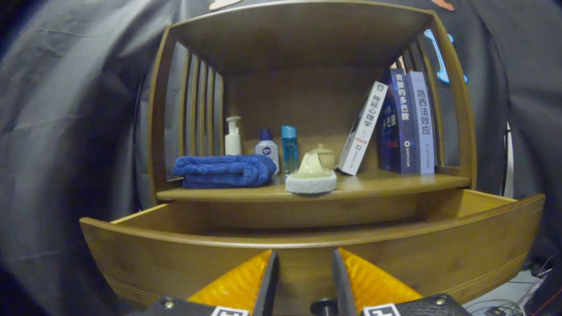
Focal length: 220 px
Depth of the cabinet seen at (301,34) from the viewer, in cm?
44.0 cm.
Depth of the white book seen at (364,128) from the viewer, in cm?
46.7 cm.
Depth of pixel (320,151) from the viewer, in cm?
54.1 cm.
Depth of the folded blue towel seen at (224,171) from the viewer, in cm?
37.5 cm.
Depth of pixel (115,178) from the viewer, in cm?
64.5 cm.
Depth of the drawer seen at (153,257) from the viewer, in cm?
15.8 cm.
